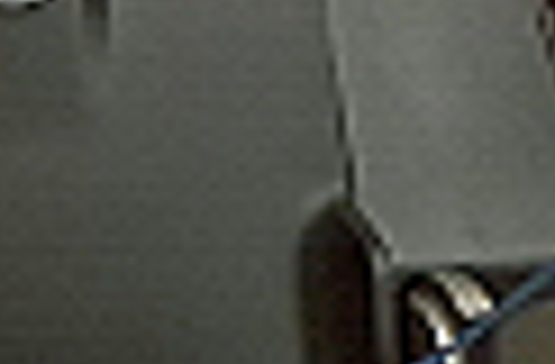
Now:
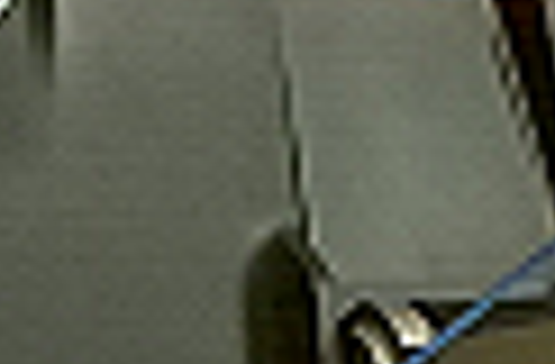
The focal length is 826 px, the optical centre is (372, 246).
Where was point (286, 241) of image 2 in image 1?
[340, 213]
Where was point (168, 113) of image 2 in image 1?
[220, 86]
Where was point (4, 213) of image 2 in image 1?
[64, 186]
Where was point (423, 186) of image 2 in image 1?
[469, 157]
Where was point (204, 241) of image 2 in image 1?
[259, 212]
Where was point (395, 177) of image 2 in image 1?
[442, 148]
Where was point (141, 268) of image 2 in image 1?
[197, 240]
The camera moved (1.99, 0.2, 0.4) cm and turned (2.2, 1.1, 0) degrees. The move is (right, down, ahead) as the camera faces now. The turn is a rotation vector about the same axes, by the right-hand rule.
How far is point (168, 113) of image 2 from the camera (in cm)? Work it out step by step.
Match in image 1: (220, 86)
Lens distortion: small
With the camera's turn undone = (220, 86) rotated by (-2.2, -1.1, 0) degrees = (205, 118)
Parallax in x = 205 − 168 = 37 px
Pixels from centre = 205 − 372 = -167 px
Depth = (focal length × move right − pixels from centre × move ahead) ÷ parallax = (826 × 1.99 − (-167) × 0.4) ÷ 37 = (1643.74 − (-66.8)) ÷ 37 = 1710.54 ÷ 37 = 46.2 cm
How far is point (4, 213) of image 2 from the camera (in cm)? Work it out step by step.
Match in image 1: (64, 186)
Lens distortion: small
With the camera's turn undone = (64, 186) rotated by (-2.2, -1.1, 0) degrees = (46, 217)
Parallax in x = 46 − 4 = 42 px
Pixels from centre = 46 − 372 = -326 px
Depth = (focal length × move right − pixels from centre × move ahead) ÷ parallax = (826 × 1.99 − (-326) × 0.4) ÷ 42 = (1643.74 − (-130.4)) ÷ 42 = 1774.14 ÷ 42 = 42.2 cm
